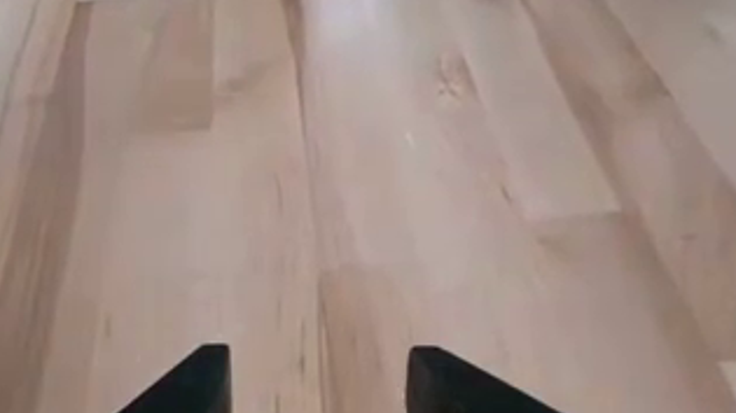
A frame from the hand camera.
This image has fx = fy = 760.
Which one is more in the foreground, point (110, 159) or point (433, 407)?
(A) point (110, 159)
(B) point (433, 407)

(B) point (433, 407)

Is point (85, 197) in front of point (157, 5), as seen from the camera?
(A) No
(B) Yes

(B) Yes

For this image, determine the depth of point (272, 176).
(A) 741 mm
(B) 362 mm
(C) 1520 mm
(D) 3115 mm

(B) 362 mm

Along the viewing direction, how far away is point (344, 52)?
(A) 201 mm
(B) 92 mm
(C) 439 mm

(C) 439 mm

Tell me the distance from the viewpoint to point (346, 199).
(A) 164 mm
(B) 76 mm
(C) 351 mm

(C) 351 mm

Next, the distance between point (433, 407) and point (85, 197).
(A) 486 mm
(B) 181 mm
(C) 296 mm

(C) 296 mm

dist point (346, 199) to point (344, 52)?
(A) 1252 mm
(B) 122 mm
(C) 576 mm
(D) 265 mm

(B) 122 mm

